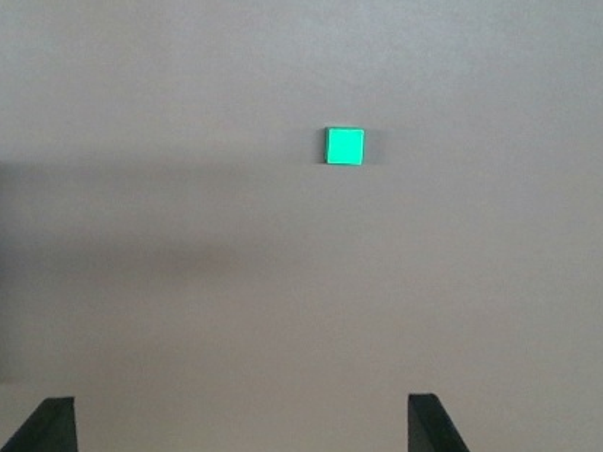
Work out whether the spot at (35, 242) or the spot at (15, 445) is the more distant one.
the spot at (35, 242)
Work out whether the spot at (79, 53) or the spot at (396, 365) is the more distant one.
the spot at (396, 365)
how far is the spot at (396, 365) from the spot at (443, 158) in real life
24.8 cm
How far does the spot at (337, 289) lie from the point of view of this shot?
64.9 cm
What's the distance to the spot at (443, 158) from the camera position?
61.2 cm
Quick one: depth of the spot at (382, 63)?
58.6 cm
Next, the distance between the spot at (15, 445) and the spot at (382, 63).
53.2 cm
